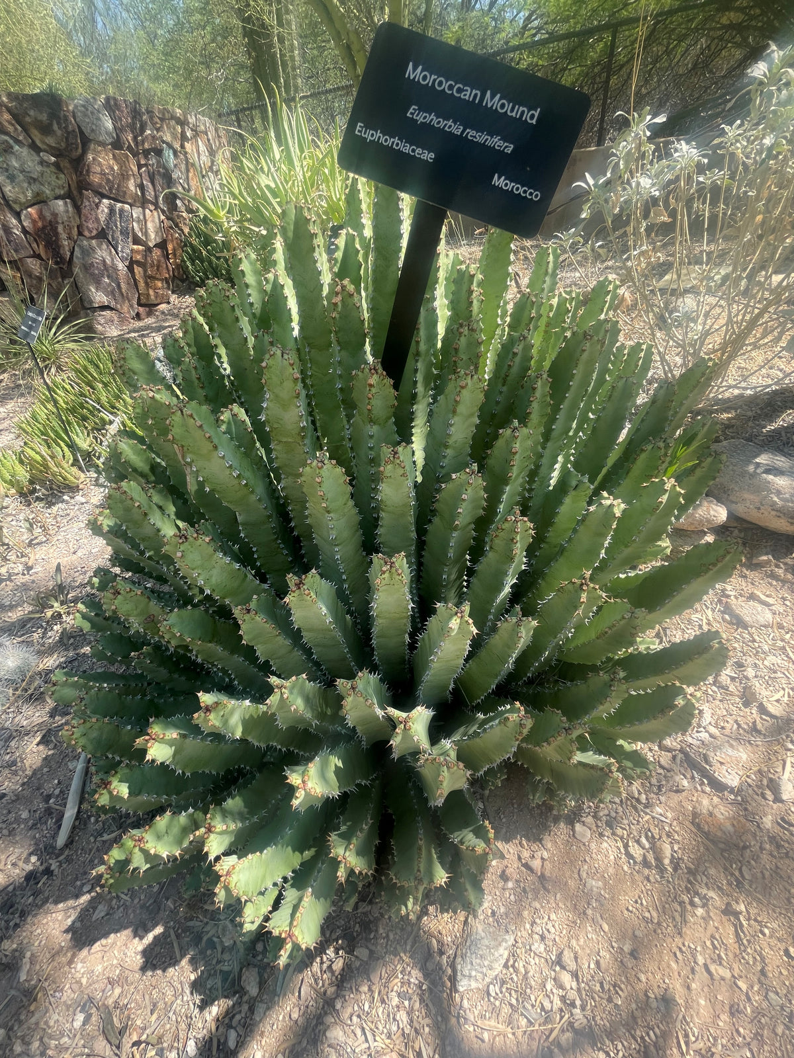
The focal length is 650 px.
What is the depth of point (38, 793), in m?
0.813
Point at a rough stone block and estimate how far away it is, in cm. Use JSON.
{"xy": [103, 278], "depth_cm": 209.5}
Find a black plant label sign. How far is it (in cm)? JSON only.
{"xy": [462, 130], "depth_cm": 55.6}
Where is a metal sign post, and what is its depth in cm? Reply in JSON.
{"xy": [30, 338], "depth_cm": 119.1}
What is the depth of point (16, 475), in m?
1.359
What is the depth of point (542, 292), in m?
0.743
